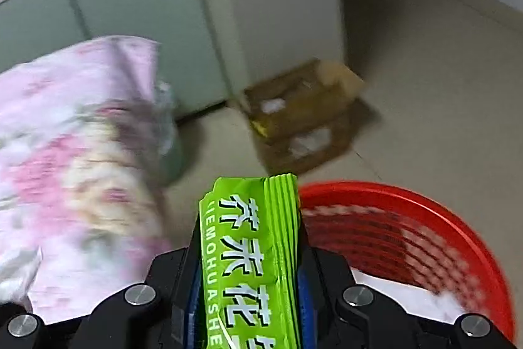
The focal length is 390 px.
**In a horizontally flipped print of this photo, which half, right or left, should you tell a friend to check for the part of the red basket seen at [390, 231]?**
left

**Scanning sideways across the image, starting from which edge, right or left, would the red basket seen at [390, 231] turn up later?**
left

